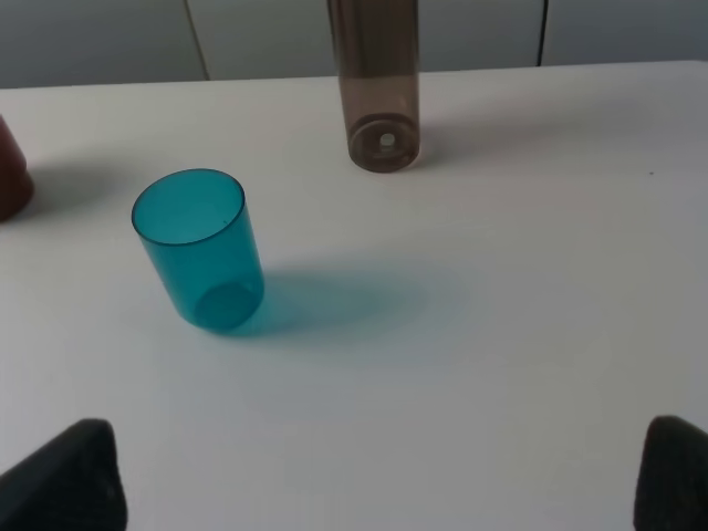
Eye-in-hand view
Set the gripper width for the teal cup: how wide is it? Side to side, the width of the teal cup is about 6.2 cm.
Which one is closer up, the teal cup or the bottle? Of the bottle and the teal cup, the one nearer the lens is the teal cup.
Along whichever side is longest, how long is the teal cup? The true length of the teal cup, not its pixel size, is 10.6 cm.
